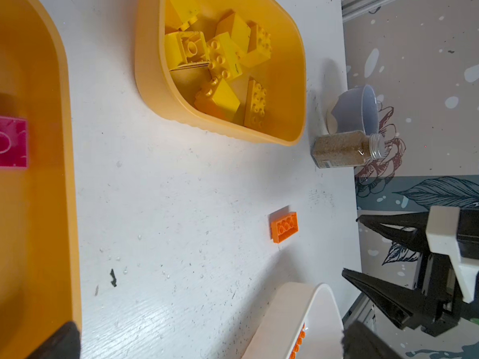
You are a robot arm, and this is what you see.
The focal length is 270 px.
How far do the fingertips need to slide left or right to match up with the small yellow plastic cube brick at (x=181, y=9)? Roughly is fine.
Roughly 1 in to the left for the small yellow plastic cube brick at (x=181, y=9).
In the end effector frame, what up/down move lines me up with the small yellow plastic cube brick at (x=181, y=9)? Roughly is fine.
About 4 in up.
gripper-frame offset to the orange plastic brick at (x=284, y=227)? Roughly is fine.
In the gripper's own frame, the offset from the fingertips to the orange plastic brick at (x=284, y=227) is 5 in to the right, 7 in down and 12 in forward.
